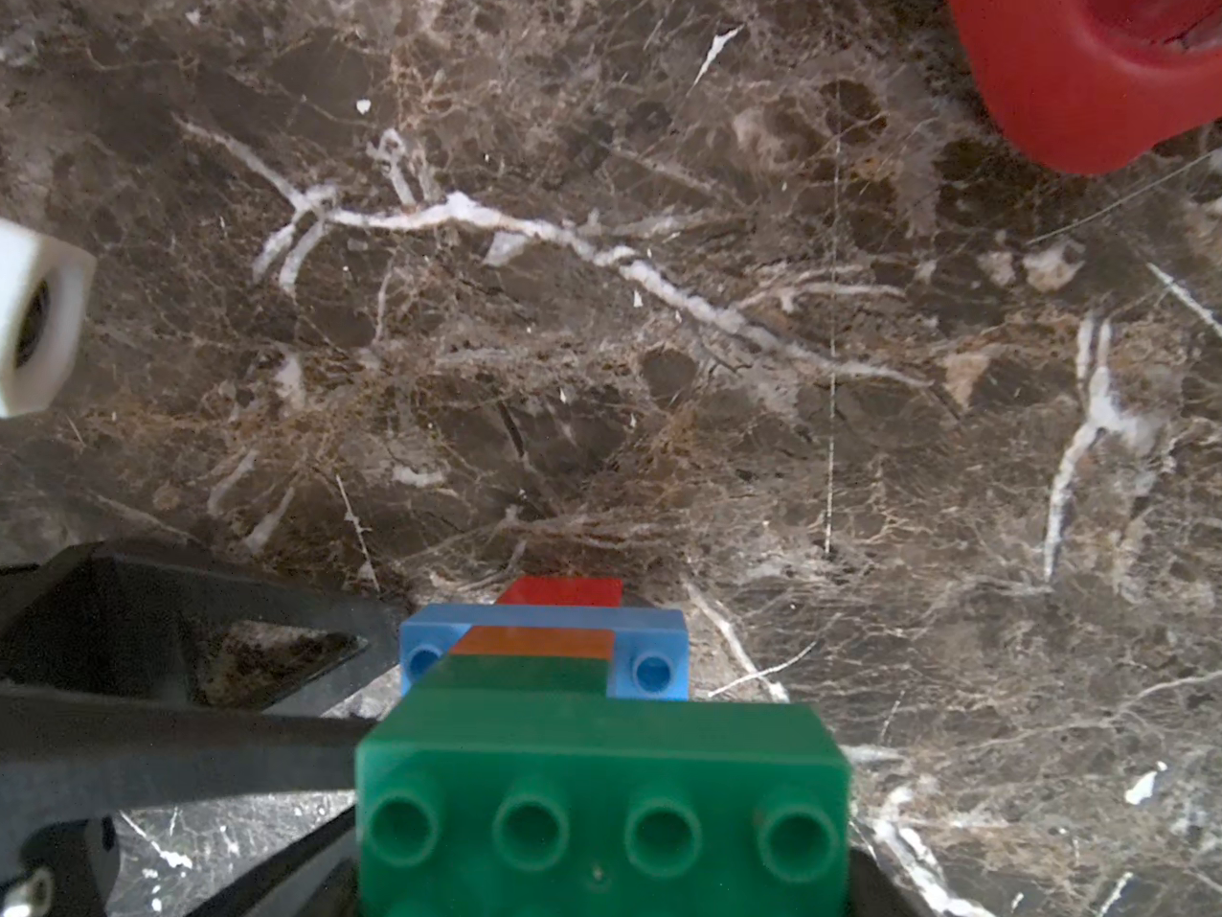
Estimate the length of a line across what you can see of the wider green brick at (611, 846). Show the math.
Actual size ≈ 6.1 cm
Edge pixels: (360, 833), (845, 859)
Size in the image = √((845 - 360)² + (859 - 833)²) = 486 px
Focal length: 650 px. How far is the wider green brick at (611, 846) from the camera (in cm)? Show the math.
Distance = focal length · actual size / size in the image = 650 · 6.1 / 486 = 8.2 cm
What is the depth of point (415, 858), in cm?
8.0
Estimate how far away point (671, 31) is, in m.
0.18
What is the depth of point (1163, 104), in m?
0.14
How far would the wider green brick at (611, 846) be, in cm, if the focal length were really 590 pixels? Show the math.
Distance = focal length · actual size / size in the image = 590 · 6.1 / 486 = 7.4 cm
